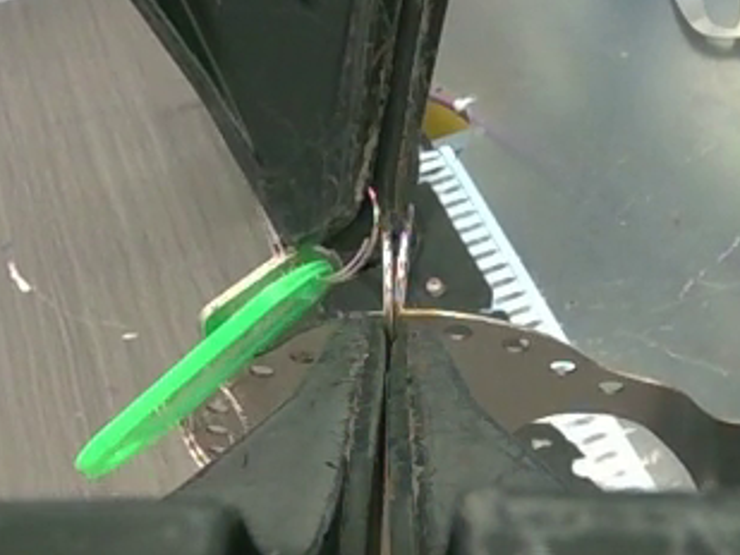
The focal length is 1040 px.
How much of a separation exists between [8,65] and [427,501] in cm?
75.4

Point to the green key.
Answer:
(197, 369)

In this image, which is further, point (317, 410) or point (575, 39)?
point (575, 39)

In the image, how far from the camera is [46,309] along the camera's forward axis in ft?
2.04

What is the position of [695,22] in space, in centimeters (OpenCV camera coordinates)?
(22.8, -17.8, 70.5)

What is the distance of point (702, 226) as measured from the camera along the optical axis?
606 mm

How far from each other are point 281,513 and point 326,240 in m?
0.07

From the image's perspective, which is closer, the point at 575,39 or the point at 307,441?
the point at 307,441

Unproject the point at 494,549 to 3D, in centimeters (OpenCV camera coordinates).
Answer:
(0.4, 0.9, 3.5)

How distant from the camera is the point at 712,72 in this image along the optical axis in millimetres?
681

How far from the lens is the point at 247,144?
152mm

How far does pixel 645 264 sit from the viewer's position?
1.949 feet

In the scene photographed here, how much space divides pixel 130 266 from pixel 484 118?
0.807ft

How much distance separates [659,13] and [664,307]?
25.4cm

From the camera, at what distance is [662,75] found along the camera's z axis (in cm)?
68.4

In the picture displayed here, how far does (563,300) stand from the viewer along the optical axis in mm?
587

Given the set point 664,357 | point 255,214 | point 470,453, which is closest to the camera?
point 470,453

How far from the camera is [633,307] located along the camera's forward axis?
0.58 metres
